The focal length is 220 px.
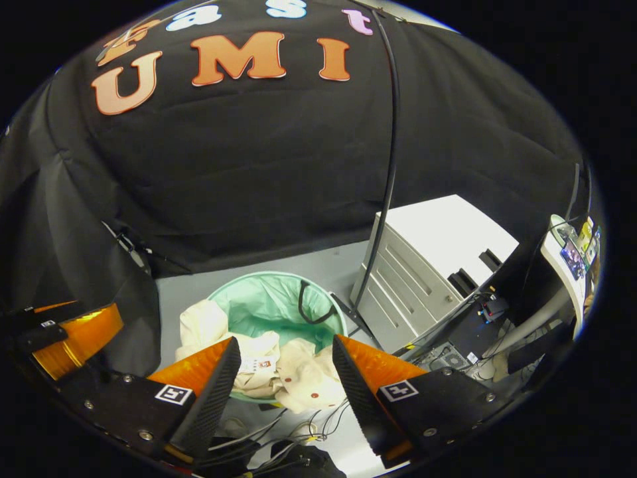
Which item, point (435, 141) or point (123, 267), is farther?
point (435, 141)

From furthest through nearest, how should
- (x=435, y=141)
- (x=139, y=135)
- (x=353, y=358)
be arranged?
(x=435, y=141)
(x=139, y=135)
(x=353, y=358)

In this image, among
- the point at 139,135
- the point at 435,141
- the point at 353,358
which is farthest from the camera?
the point at 435,141

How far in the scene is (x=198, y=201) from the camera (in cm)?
73.1

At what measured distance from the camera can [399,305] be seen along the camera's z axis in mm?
655

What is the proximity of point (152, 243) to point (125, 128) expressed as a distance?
616mm

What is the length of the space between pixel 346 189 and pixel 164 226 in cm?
83.1

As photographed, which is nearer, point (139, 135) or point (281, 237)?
point (139, 135)

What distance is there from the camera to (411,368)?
0.089m

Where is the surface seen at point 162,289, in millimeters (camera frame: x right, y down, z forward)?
(-801, 304, 860)

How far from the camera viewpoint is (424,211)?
654 mm

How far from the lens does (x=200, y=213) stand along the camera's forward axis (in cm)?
76.4

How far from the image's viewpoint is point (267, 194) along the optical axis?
32.39 inches

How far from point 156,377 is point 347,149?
936mm

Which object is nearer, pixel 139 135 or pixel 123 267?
pixel 139 135

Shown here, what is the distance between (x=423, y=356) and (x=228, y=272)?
102.4 centimetres

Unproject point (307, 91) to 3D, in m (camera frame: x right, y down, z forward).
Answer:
(-0.009, -0.631, 0.622)

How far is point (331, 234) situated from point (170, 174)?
2.619 feet

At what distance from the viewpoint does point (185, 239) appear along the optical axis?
0.806 metres

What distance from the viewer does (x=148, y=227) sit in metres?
0.705

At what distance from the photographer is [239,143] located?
2.158ft

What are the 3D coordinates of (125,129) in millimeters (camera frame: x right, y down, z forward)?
(-687, -492, 430)

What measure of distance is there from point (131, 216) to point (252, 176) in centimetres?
57.5
